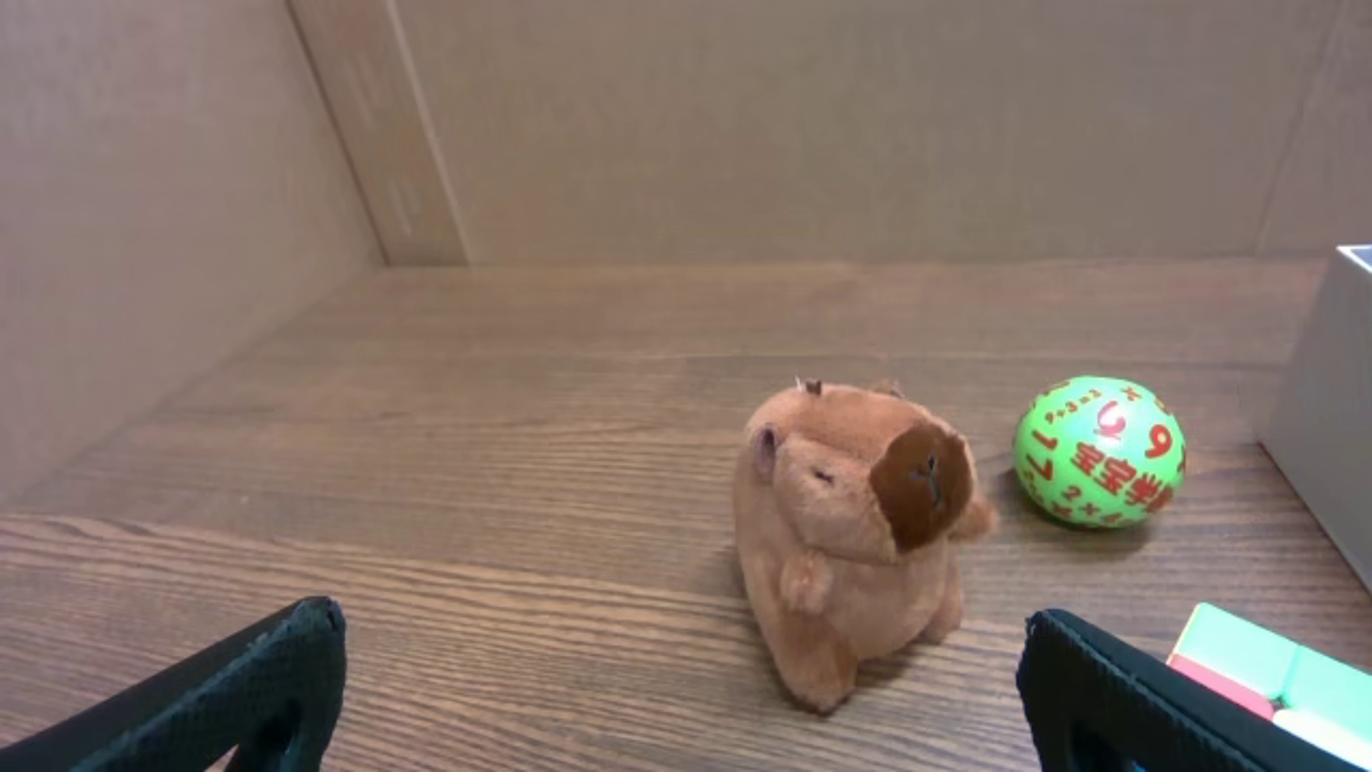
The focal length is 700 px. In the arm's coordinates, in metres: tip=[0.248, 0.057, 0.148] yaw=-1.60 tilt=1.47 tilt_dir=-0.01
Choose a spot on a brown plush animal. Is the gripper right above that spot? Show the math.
Brown plush animal: pixel (860, 502)
Spot straight below the gripper: below the picture
Gap right in the picture ~ 0.045 m
Gap up in the picture ~ 0.098 m
Picture right, in the arm's axes = (cos(yaw), sin(yaw)) = (cos(-1.60), sin(-1.60)) = (-0.029, -1.000)
Picture up, in the arm's axes = (-sin(yaw), cos(yaw)) = (1.000, -0.029)
Move = gap right * picture right + gap up * picture up = 0.045 * (-0.029, -1.000) + 0.098 * (1.000, -0.029) = (0.097, -0.048) m
New position = tip + move = (0.248, 0.057) + (0.097, -0.048) = (0.345, 0.009) m
Distance to move = sqrt(0.097**2 + (-0.048)**2) = 0.108 m
Lined up (within 0.02 m)? 0.108 >= 0.02, so no
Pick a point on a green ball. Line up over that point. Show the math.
Green ball: pixel (1098, 438)
Spot straight below the gripper: below the picture
Gap right in the picture ~ 0.154 m
Gap up in the picture ~ 0.164 m
Picture right, in the arm's axes = (cos(yaw), sin(yaw)) = (cos(-1.60), sin(-1.60)) = (-0.029, -1.000)
Picture up, in the arm's axes = (-sin(yaw), cos(yaw)) = (1.000, -0.029)
Move = gap right * picture right + gap up * picture up = 0.154 * (-0.029, -1.000) + 0.164 * (1.000, -0.029) = (0.160, -0.159) m
New position = tip + move = (0.248, 0.057) + (0.160, -0.159) = (0.408, -0.102) m
Distance to move = sqrt(0.160**2 + (-0.159)**2) = 0.226 m
Lined up to begin with (within 0.02 m)? 0.226 >= 0.02, so no
